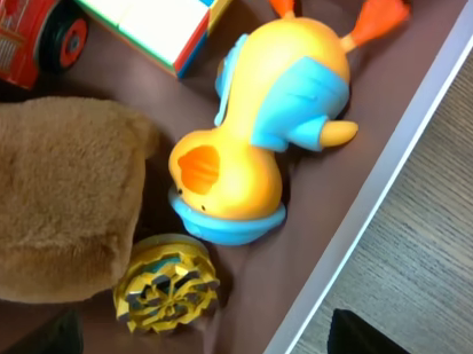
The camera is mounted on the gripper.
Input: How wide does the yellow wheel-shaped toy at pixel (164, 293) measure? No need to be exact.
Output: 5 centimetres
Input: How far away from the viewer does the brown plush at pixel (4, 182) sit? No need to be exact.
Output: 13 centimetres
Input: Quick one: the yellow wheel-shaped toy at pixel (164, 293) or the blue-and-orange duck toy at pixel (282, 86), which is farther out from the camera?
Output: the yellow wheel-shaped toy
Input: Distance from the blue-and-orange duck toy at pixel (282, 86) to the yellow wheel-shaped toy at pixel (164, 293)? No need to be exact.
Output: 11 centimetres
